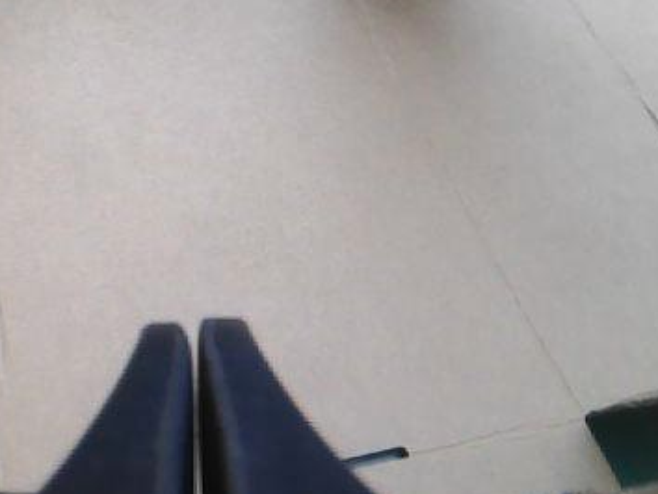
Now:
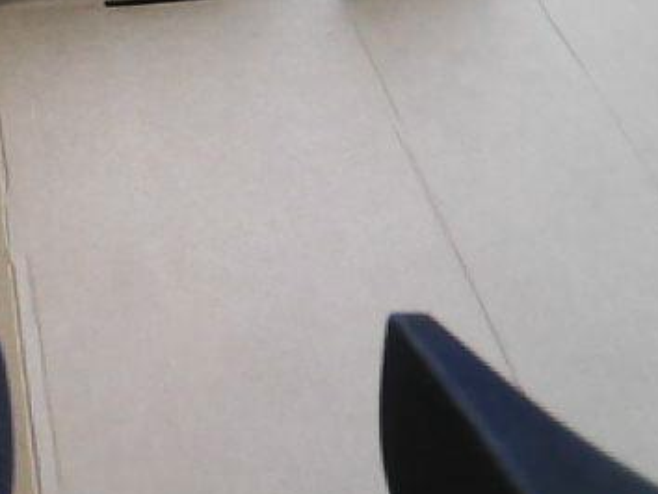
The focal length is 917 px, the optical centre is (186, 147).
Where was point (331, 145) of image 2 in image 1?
[296, 38]
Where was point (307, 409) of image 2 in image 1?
[272, 285]
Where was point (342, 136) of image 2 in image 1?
[308, 30]
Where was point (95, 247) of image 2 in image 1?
[46, 128]
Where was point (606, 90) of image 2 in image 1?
out of view
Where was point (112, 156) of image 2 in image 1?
[65, 43]
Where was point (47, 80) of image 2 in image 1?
out of view
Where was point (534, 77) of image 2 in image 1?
out of view
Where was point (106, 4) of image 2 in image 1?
out of view
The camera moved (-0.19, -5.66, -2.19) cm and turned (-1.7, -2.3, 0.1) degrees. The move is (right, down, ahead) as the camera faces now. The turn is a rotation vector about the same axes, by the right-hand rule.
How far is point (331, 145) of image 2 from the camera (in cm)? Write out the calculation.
In image 1: (296, 38)
Lens distortion: small
Without the rotation = (296, 38) rotated by (1.7, 2.3, -0.1) degrees = (334, 9)
Disparity in y = 9 - 145 = -136 px
Pixels from centre = 9 - 147 = -138 px
Depth = (focal length * move down - pixels from centre * move ahead) / disparity = (917 * (-5.66) - (-138) * (-2.19)) / (-136) = (-5190.22 - 302.22) / (-136) = -5492.44 / (-136) = 40.4 cm
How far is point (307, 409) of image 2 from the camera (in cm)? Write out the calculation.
In image 1: (272, 285)
Lens distortion: small
Without the rotation = (272, 285) rotated by (1.7, 2.3, -0.1) degrees = (309, 258)
Disparity in y = 258 - 409 = -151 px
Pixels from centre = 258 - 147 = 111 px
Depth = (focal length * move down - pixels from centre * move ahead) / disparity = (917 * (-5.66) - 111 * (-2.19)) / (-151) = (-5190.22 - (-243.09)) / (-151) = -4947.13 / (-151) = 32.8 cm
